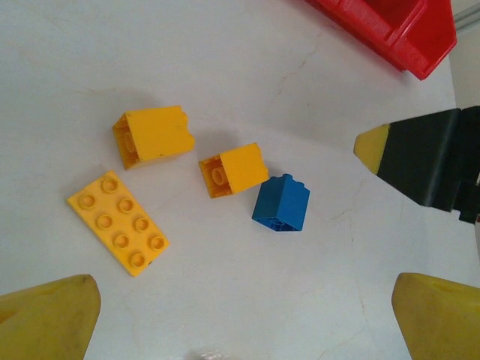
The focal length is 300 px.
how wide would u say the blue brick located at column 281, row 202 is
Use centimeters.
4.3 centimeters

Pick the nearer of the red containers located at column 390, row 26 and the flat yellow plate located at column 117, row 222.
the flat yellow plate

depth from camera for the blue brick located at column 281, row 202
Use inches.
9.5 inches

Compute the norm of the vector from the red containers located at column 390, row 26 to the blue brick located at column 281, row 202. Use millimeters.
320 millimeters

